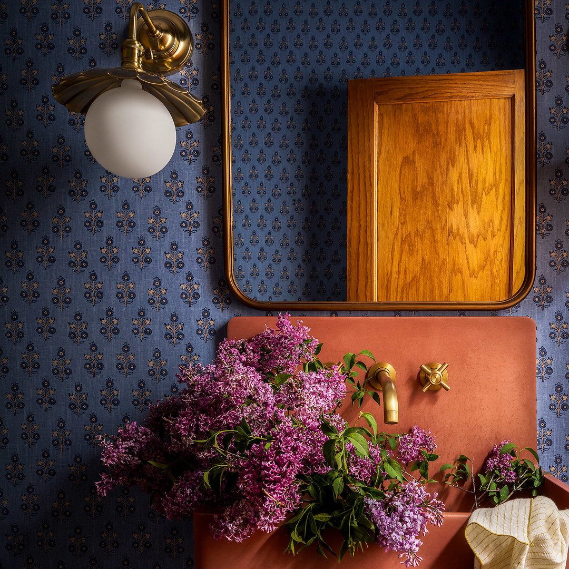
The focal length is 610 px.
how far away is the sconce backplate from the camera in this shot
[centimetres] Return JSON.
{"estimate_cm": 105}
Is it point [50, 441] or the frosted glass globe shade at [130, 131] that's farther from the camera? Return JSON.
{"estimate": "point [50, 441]"}
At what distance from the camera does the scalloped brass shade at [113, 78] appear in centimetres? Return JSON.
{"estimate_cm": 92}
